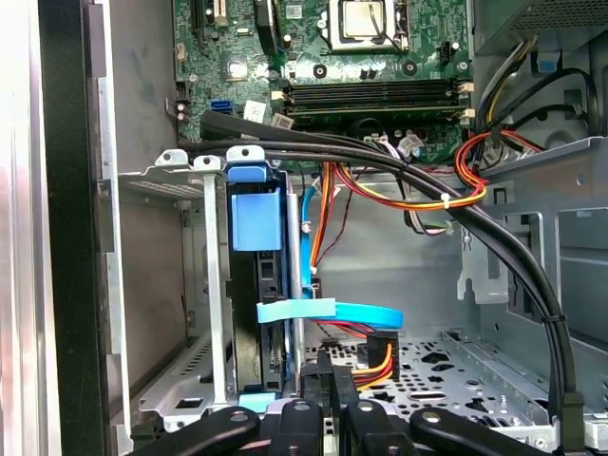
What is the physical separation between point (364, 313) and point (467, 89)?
0.714 ft

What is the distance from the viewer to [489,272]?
0.270 metres

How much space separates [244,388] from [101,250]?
9.0 centimetres

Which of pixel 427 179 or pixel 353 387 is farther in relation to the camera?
pixel 427 179

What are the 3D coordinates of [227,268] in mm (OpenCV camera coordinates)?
(-37, 17, 181)

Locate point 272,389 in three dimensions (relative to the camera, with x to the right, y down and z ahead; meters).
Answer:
(-0.015, 0.074, 0.176)

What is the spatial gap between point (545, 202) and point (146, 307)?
25.4 cm

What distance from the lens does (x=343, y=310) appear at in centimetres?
16.7

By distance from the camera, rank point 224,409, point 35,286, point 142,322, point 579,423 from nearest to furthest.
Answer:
1. point 224,409
2. point 579,423
3. point 142,322
4. point 35,286

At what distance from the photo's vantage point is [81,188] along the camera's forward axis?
156 millimetres

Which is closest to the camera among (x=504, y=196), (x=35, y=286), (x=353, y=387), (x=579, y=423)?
(x=353, y=387)

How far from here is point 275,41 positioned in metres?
0.273

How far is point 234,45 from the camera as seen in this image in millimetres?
312

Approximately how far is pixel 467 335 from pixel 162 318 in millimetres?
250

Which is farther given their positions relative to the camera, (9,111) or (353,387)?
(9,111)

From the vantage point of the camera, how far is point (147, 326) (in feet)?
0.773

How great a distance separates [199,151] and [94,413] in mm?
174

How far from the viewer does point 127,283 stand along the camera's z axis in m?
0.218

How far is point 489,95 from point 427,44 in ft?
0.219

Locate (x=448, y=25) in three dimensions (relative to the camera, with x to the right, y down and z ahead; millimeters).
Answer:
(121, -174, 311)

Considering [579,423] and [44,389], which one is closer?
[579,423]

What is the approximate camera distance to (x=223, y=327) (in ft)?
0.588

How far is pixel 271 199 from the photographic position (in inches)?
6.79
